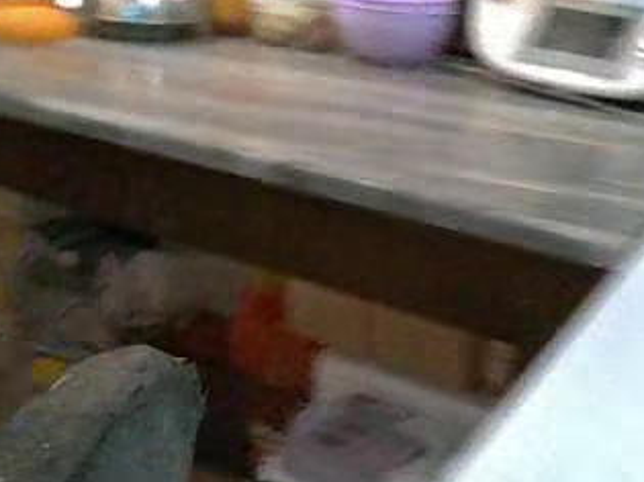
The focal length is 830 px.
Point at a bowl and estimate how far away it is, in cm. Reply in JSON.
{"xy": [395, 25], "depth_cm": 89.7}
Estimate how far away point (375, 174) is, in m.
0.545
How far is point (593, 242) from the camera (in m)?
0.480
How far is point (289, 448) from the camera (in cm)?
103.0
